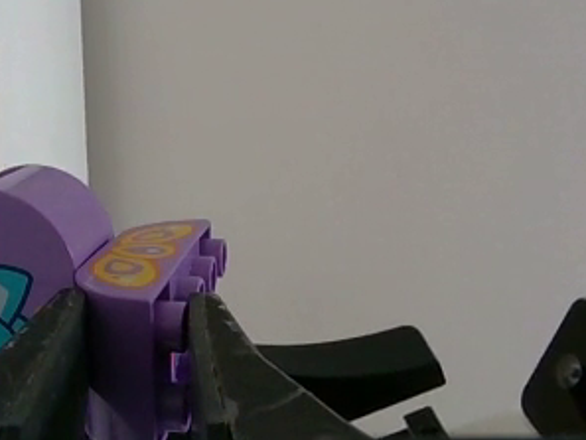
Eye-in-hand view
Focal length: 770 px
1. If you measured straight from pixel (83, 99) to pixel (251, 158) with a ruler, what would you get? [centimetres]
19.1 centimeters.
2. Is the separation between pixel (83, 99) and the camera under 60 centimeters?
Nope.
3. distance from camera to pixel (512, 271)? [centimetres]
73.7 centimeters.
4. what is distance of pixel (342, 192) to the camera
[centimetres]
76.0 centimeters.
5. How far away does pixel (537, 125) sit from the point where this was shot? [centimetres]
74.7 centimeters.
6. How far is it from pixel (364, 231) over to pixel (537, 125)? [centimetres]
18.5 centimeters.
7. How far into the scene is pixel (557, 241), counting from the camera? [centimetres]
73.6 centimeters.
